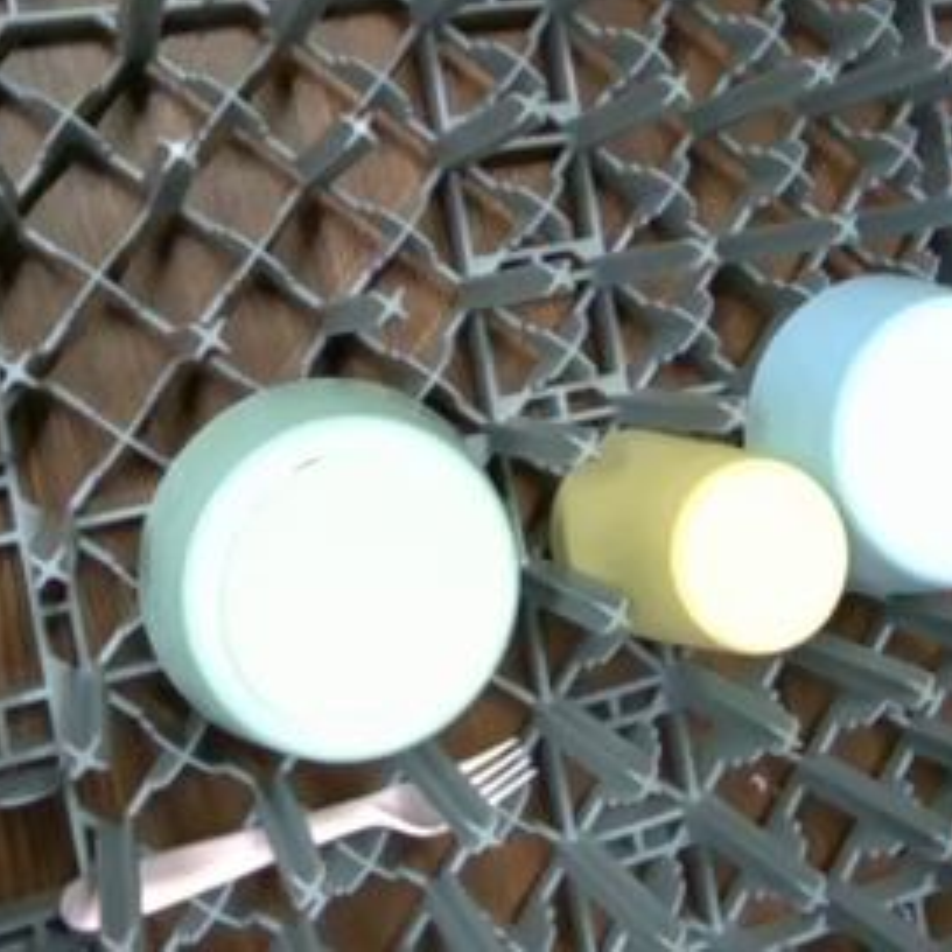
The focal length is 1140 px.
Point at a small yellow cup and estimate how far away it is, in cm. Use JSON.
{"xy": [698, 526], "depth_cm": 33.3}
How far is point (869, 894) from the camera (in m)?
0.456
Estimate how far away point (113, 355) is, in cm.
39.6
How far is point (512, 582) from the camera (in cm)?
34.0
